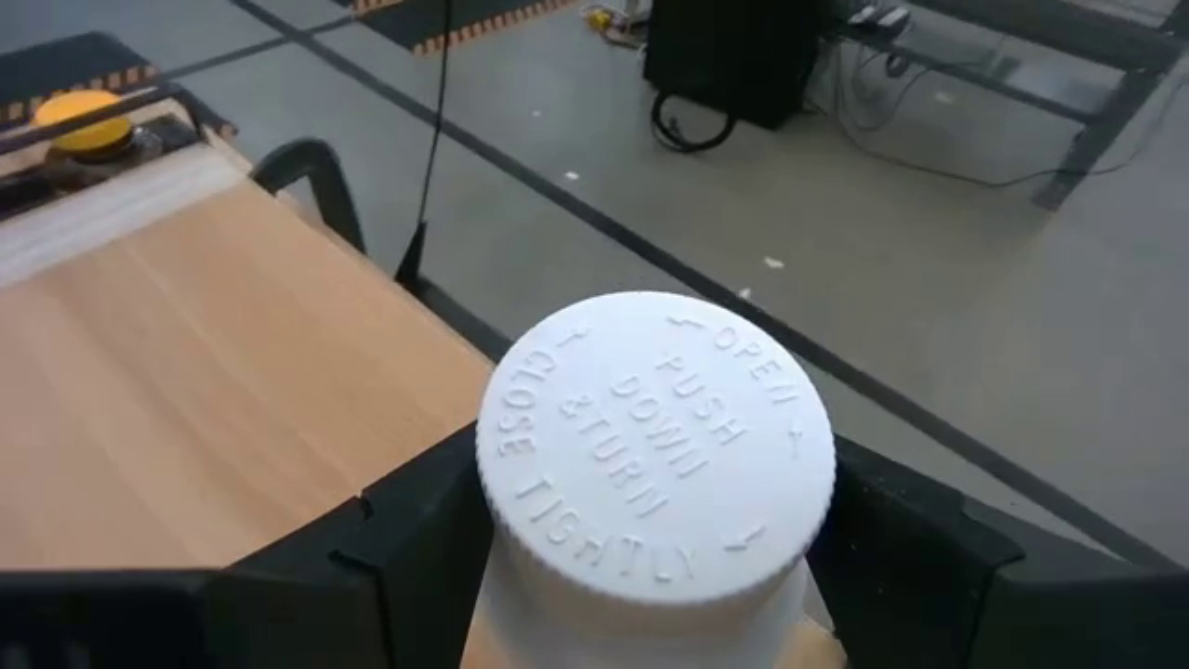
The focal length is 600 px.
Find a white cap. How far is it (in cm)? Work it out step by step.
Position in the image: (658, 439)
Endpoints: (655, 292), (655, 621)
Apparent size = 621 − 292 = 329 px
Physical size ≈ 5.2 cm
Distance = focal length × physical size / apparent size = 600 × 5.2 / 329 = 9.5 cm
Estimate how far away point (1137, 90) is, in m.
1.927
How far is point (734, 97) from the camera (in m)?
2.360
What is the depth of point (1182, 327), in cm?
182.7
